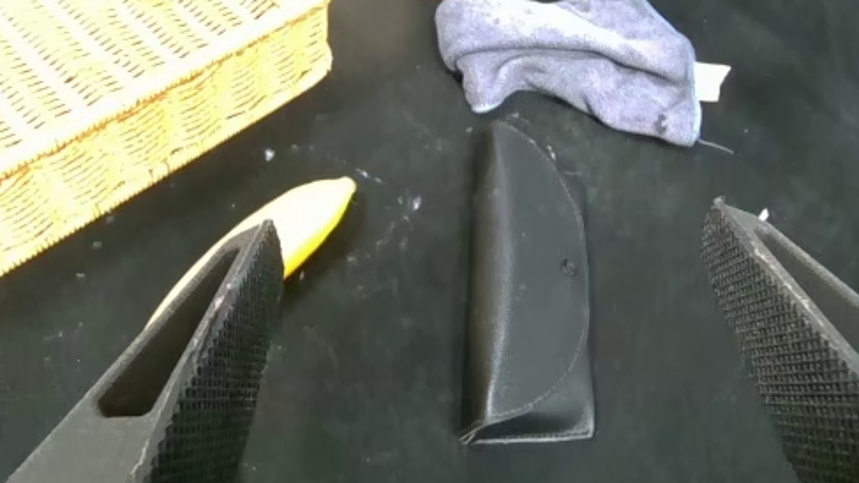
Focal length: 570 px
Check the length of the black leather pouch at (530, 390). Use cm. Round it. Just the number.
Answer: 17
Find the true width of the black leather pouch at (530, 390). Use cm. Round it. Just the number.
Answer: 6
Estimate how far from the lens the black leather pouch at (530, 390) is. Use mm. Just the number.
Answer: 267
